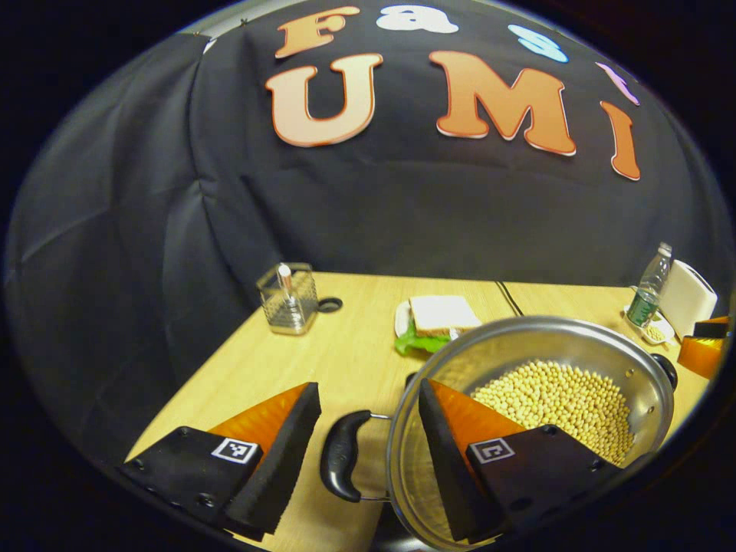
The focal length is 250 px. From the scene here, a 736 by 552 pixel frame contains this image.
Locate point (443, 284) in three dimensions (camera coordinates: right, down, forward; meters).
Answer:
(0.179, 0.024, 0.553)

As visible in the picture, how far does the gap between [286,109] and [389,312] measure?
0.576 metres

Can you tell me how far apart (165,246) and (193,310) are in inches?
7.68

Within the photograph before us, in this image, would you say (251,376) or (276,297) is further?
(276,297)

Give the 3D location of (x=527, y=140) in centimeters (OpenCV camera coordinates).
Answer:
(34.9, -33.7, 36.2)

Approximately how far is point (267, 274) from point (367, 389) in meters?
0.251

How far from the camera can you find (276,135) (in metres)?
0.460

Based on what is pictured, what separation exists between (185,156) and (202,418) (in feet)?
2.079

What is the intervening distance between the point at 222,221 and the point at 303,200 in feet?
0.728

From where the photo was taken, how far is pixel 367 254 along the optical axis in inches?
24.32

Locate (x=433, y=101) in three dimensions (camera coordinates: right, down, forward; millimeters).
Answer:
(138, -414, 365)

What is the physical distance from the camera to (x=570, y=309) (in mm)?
401

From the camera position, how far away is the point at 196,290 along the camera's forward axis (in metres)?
0.491

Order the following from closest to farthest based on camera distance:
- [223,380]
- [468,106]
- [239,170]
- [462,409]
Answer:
[462,409]
[223,380]
[468,106]
[239,170]

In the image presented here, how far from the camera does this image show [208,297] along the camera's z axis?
0.530 m

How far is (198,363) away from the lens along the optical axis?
1.592 ft

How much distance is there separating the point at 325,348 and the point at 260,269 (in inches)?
15.35

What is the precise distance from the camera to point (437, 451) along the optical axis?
76mm

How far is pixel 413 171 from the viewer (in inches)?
18.50

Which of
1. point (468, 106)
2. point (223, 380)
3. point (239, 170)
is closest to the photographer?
point (223, 380)

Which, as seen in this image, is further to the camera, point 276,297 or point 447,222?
point 447,222

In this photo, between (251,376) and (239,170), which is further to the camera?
(239,170)

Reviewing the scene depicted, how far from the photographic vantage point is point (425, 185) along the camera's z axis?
0.483m
